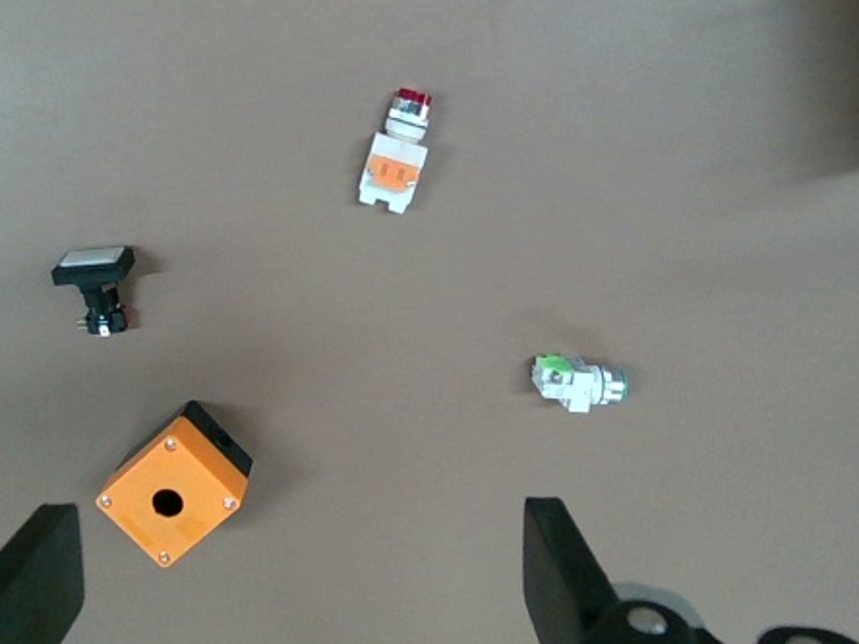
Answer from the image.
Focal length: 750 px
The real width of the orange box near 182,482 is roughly 10 centimeters.
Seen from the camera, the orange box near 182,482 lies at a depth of 51 centimeters.
